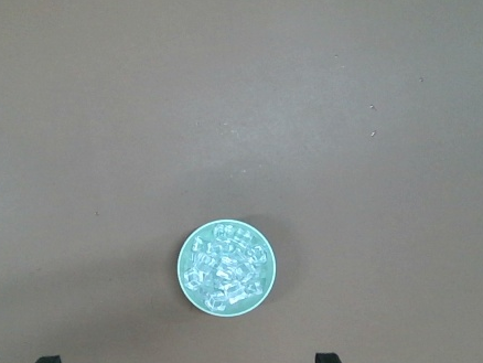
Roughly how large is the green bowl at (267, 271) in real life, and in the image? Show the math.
Actual size: about 13.3 cm
Edges: (178, 268), (275, 268)
Size in pixels = 275 - 178 = 97 px
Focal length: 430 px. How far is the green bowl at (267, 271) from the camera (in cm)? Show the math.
Distance = focal length * actual size / size in pixels = 430 * 13.3 / 97 = 59.0 cm
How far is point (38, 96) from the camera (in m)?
0.615
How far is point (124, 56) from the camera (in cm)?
61.2
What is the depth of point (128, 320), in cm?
63.6
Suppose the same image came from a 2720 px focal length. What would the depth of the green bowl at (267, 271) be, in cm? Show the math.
Distance = focal length * actual size / size in pixels = 2720 * 13.3 / 97 = 372.9 cm
